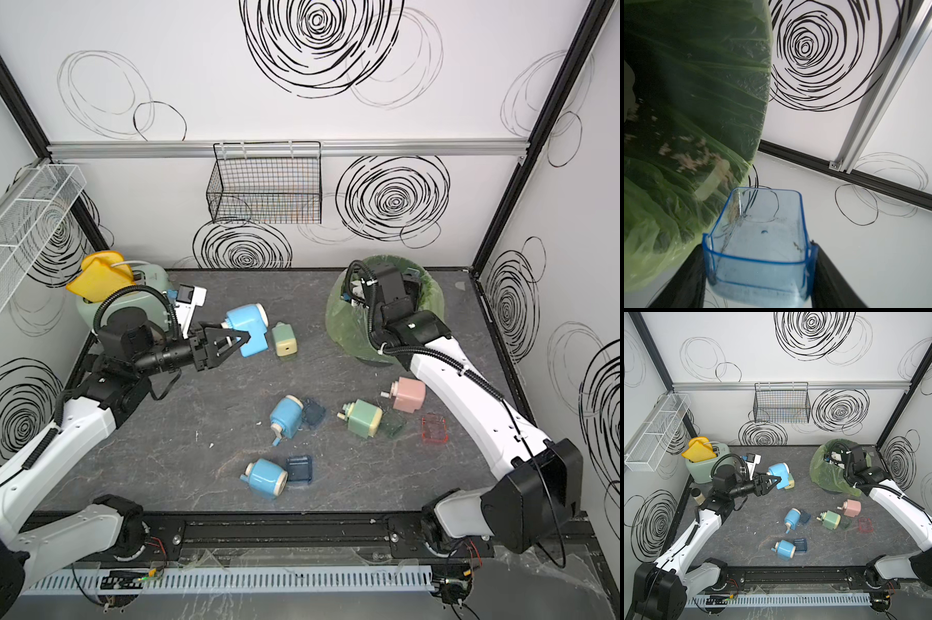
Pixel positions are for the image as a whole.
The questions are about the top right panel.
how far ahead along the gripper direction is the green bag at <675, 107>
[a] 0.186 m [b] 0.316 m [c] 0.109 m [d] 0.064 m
[a] 0.186 m
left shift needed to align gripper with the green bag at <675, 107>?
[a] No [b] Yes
[b] Yes
